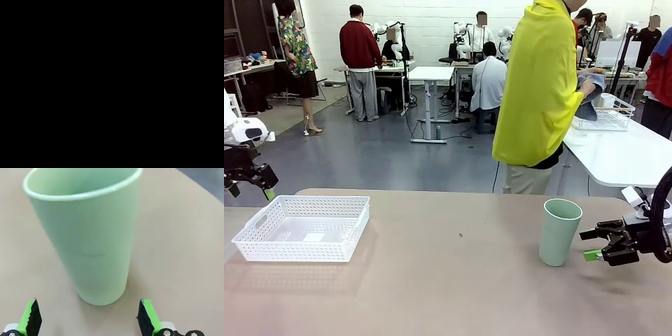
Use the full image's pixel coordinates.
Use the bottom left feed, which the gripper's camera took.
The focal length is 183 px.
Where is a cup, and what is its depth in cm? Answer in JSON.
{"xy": [90, 229], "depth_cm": 11.6}
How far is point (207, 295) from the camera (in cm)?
20.2
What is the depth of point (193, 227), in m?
0.286
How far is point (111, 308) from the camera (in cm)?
21.4
